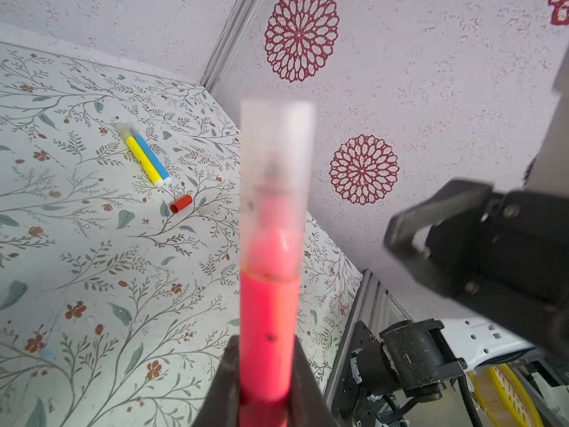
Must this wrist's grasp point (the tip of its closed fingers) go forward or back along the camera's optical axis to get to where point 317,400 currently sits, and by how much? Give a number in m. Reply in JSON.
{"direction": "back", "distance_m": 0.034}

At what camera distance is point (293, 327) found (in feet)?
0.207

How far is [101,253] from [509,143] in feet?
2.388

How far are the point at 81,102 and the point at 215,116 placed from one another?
32.5 cm

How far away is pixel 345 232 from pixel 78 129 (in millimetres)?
633

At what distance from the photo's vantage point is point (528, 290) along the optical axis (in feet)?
0.448

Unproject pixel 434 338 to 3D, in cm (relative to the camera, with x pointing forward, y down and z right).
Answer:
(34.6, 16.0, 20.3)

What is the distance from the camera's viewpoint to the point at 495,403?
61.6 centimetres

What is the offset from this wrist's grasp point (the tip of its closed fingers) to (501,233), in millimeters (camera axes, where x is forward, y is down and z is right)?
(53, -39, 131)

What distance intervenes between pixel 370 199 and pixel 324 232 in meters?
0.147

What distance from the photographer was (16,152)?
0.266 meters

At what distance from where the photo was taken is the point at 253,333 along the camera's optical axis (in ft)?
0.197

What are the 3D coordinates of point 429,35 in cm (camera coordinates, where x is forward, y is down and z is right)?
(52.1, -34.7, 29.9)

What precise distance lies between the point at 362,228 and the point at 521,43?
1.465 ft

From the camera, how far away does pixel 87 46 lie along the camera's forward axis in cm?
46.9

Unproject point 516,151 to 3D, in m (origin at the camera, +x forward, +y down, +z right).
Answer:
(0.513, -0.114, 0.457)

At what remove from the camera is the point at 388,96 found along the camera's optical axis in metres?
0.580

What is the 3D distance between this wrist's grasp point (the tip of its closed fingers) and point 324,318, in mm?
395

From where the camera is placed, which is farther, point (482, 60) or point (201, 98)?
point (201, 98)

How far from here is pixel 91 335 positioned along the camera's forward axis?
221mm

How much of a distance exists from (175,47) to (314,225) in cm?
58.0

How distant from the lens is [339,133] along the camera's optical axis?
647 mm

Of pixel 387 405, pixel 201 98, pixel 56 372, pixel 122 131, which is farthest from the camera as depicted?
pixel 201 98

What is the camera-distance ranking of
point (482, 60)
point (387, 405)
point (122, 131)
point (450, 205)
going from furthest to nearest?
point (482, 60) → point (387, 405) → point (122, 131) → point (450, 205)

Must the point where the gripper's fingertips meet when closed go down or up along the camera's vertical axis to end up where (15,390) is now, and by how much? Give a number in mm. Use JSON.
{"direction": "down", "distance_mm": 81}

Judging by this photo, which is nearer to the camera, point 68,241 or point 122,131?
point 68,241

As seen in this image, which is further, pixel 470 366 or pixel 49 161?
pixel 470 366
